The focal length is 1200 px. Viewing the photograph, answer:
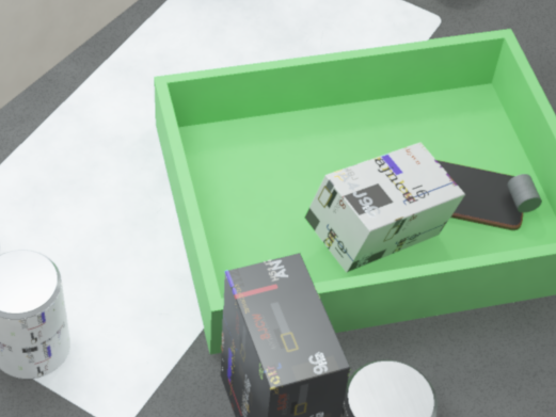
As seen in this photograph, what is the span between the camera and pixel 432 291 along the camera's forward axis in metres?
1.146

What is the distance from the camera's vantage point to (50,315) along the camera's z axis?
1.048 metres

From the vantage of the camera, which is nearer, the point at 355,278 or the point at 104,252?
the point at 355,278

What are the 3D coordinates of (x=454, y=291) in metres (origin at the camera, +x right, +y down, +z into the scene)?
(0.169, 0.080, 1.155)

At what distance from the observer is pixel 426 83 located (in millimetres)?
1355

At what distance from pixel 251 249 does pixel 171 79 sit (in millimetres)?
200

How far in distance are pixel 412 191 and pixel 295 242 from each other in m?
0.135

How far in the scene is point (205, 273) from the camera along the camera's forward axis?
1106 mm

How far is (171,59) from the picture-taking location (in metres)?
1.381

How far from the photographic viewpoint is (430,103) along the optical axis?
135.6 centimetres

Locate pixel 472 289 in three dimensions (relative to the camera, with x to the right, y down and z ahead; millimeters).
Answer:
(187, 78, 1160)

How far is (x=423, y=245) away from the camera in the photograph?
1231 millimetres

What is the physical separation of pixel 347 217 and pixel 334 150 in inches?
6.98

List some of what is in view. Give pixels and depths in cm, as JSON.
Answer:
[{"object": "can", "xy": [388, 407], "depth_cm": 107.7}, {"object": "cylinder", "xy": [524, 193], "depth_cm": 124.1}, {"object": "box", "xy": [382, 206], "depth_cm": 114.6}]

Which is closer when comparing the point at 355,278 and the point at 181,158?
the point at 355,278

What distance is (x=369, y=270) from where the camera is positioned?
47.57 inches

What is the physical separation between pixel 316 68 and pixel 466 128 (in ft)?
0.605
